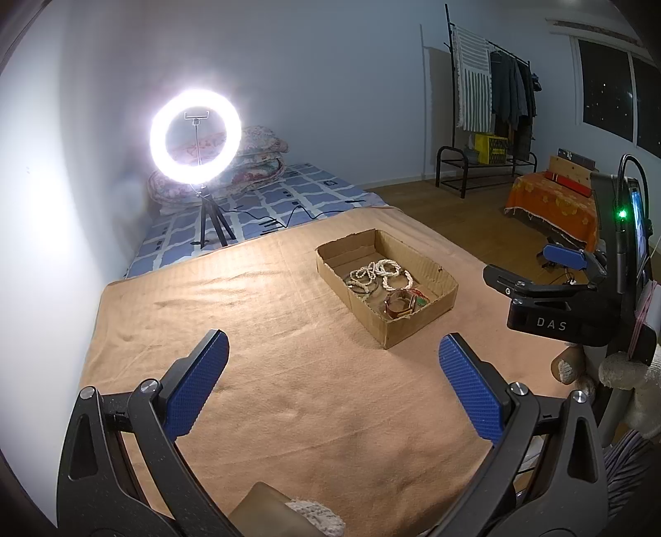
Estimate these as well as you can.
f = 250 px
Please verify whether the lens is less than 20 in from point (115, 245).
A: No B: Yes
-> A
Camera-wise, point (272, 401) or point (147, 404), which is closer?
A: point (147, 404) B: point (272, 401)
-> A
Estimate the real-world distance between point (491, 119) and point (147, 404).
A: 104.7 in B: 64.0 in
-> A
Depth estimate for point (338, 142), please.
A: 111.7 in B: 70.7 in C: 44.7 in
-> B
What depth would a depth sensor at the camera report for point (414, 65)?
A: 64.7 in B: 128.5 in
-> A
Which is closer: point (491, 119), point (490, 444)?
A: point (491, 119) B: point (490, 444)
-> B
